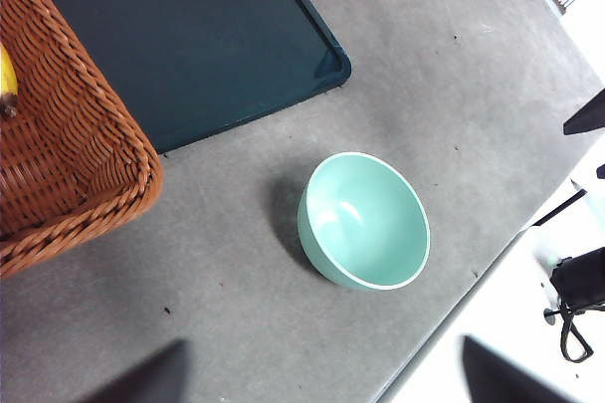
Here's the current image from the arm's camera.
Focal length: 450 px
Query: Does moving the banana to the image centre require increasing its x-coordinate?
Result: yes
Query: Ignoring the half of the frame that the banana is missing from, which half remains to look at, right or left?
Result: left
